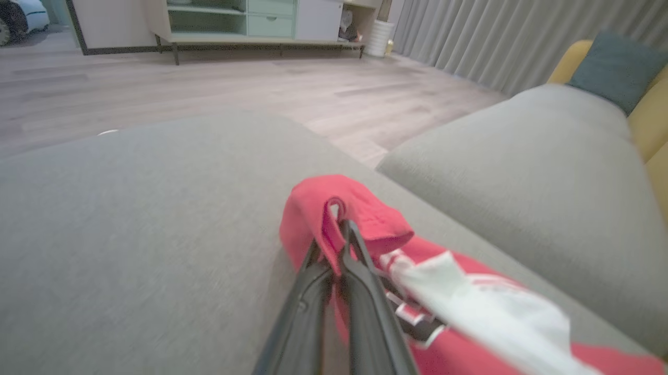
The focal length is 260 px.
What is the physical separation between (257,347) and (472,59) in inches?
152.49

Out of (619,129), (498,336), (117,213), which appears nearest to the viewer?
(498,336)

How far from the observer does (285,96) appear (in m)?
1.601

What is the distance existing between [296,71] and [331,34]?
0.666m

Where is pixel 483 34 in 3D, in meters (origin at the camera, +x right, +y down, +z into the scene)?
(1.722, -2.025, 2.889)

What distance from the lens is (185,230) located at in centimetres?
24.3

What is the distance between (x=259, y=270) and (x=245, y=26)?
2.263 m

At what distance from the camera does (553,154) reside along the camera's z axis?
600mm

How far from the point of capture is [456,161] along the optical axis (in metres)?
0.517

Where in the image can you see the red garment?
(365, 213)

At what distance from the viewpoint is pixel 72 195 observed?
0.857 ft

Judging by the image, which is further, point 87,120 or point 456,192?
point 87,120

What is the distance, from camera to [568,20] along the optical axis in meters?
2.363

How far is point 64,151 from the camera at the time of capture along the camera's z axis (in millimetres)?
323

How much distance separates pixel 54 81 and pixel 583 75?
3332mm

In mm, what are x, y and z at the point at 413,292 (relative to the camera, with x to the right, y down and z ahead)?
(53, 57, 172)

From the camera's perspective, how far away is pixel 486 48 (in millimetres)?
2926

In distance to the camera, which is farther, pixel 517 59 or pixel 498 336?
pixel 517 59
